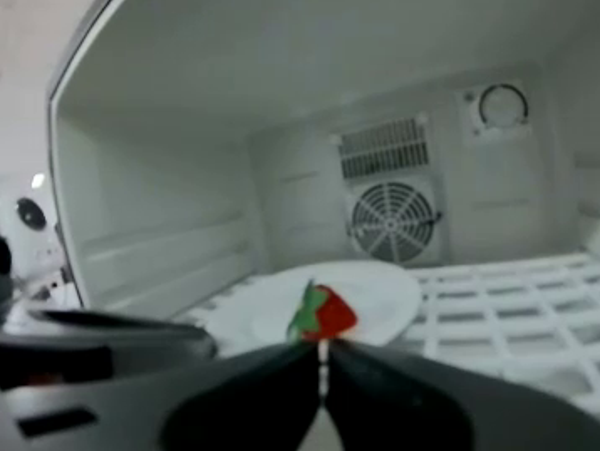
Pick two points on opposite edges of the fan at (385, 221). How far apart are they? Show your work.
Actual size ≈ 8.5 cm
Opposite edges: (349, 221), (438, 221)
Apparent size = 438 − 349 = 89 px
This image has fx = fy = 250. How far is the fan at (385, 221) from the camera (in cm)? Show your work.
Distance from the camera = focal length × actual size / apparent size = 250 × 8.5 / 89 = 23.9 cm
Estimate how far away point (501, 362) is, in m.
0.088
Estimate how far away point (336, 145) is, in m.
0.253
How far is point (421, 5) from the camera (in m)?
0.108
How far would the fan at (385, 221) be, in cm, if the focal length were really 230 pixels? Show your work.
Distance from the camera = focal length × actual size / apparent size = 230 × 8.5 / 89 = 22.0 cm
